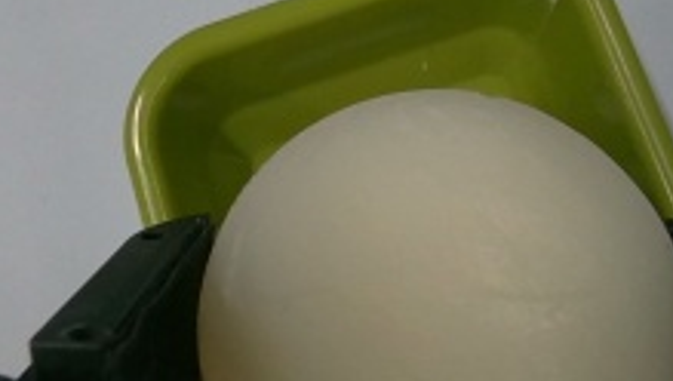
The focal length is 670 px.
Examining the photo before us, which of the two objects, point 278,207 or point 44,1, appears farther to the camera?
point 44,1

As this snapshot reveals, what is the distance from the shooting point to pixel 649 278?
7.7cm

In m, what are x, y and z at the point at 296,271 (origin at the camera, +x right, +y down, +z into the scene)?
(-0.005, 0.010, 0.078)

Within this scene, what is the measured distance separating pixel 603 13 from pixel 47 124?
0.427 feet

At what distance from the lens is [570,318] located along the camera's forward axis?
73mm

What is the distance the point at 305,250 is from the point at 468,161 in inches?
0.86

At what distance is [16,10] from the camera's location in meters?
0.177

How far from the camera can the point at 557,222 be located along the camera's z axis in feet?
0.247

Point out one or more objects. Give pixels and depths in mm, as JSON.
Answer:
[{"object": "pale cream ball", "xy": [450, 333], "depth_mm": 73}, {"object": "small green tray", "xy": [364, 38], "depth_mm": 132}]

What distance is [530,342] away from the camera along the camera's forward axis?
73 millimetres

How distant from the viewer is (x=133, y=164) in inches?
4.86

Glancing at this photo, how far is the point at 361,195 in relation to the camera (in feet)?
0.261

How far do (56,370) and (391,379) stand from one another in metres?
0.033

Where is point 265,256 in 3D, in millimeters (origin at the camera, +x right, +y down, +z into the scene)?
(-8, 8, 80)

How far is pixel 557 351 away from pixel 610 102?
60 millimetres

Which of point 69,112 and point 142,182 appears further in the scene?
point 69,112

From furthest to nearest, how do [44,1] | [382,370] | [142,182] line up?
[44,1]
[142,182]
[382,370]

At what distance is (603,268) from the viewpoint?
0.247 feet
